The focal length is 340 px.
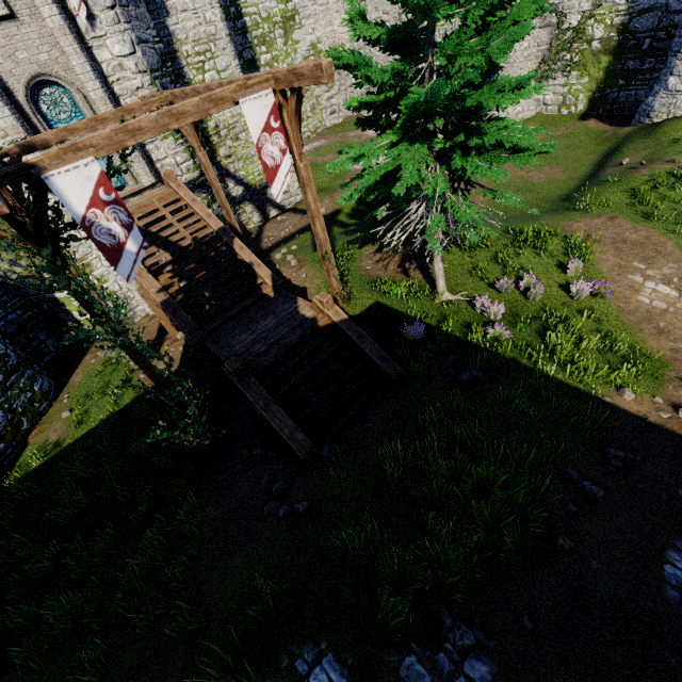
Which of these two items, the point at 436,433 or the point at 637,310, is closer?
the point at 436,433

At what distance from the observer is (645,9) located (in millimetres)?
17281

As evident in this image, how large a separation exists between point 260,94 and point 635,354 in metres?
10.7

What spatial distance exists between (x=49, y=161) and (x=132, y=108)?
7051mm

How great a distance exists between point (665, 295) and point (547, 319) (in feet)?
11.3

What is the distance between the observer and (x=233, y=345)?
31.6ft

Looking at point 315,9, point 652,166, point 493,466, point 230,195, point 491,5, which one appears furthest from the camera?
point 315,9

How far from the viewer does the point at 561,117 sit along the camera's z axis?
22.0 m

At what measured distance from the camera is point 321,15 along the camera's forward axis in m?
28.1

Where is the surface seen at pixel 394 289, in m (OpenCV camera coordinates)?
(1.85, -1.77, 11.70)

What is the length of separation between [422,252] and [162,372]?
34.6ft

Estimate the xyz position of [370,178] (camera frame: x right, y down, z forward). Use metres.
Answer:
(0.65, -3.63, 7.61)

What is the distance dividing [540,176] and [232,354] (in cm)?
1857

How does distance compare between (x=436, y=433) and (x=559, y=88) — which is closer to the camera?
(x=436, y=433)

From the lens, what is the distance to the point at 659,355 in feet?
28.5

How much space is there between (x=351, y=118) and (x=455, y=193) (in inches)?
1135

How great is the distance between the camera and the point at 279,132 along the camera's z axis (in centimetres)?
752

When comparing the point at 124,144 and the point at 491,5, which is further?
the point at 491,5

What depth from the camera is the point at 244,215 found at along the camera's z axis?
66.4 ft

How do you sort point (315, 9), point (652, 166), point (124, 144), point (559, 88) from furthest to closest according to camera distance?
point (315, 9), point (559, 88), point (652, 166), point (124, 144)

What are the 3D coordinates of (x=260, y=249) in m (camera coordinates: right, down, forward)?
(-4.03, -4.56, 17.08)

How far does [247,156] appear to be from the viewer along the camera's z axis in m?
19.6

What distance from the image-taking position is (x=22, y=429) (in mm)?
12312
